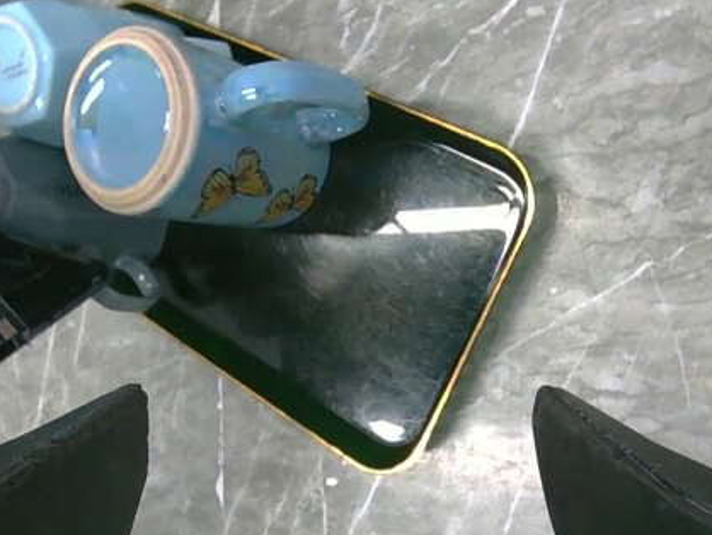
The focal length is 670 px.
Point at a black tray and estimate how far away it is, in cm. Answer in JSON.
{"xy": [344, 314], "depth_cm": 38.4}
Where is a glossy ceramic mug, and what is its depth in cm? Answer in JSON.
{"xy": [178, 132], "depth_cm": 28.4}
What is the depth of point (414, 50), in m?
0.356
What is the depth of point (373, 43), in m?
0.367
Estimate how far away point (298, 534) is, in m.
0.414
